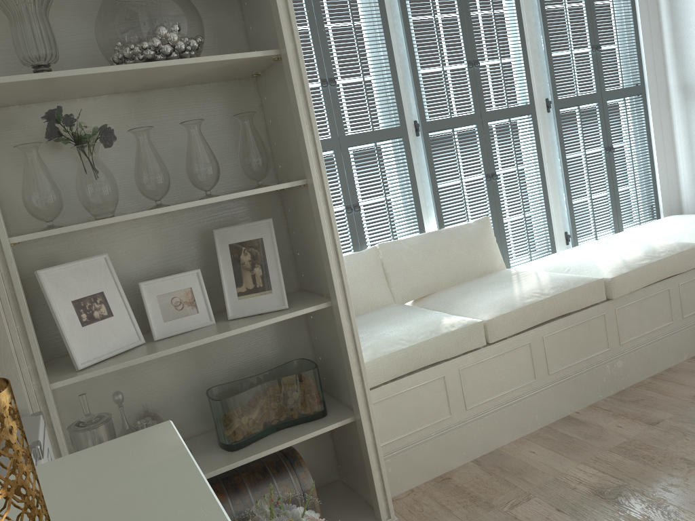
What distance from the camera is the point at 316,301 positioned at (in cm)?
203

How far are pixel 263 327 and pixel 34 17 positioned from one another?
1.22m

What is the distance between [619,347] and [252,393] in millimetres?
2076

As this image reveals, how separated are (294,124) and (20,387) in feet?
3.61

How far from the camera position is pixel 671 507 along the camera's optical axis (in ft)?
7.06

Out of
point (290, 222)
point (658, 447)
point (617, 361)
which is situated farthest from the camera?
point (617, 361)

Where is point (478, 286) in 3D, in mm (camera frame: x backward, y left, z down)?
(-3263, -708, 142)

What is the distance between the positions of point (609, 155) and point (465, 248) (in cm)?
143

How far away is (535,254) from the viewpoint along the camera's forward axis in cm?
385

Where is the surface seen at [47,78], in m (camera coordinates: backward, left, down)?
(-1.60, 0.80, -0.48)

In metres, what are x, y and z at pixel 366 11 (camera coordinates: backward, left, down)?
(-3.23, -0.10, -1.34)

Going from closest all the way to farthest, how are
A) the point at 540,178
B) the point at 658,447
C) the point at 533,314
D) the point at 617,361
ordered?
the point at 658,447 < the point at 533,314 < the point at 617,361 < the point at 540,178

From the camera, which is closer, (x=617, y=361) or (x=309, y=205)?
(x=309, y=205)

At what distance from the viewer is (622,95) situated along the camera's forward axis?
410 centimetres

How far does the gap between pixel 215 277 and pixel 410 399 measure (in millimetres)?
1018

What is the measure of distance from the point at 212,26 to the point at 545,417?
2.29 m

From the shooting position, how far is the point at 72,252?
6.39 ft

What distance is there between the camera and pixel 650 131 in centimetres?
424

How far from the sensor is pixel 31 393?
5.16 feet

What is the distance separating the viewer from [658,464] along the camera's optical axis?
243cm

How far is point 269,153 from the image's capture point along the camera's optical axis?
2218 millimetres

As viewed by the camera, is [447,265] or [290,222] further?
[447,265]
